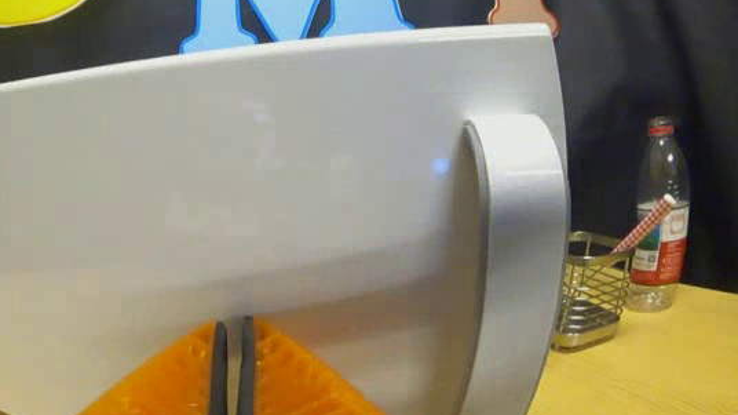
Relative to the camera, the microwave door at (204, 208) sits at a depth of 15.1 cm.
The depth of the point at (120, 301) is 15.4 cm.
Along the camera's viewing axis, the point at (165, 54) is 52.7 cm out.
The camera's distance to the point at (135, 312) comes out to 15.4 cm.
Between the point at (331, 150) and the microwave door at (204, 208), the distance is 5.0 cm.
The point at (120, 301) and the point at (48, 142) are 8.0 cm apart.
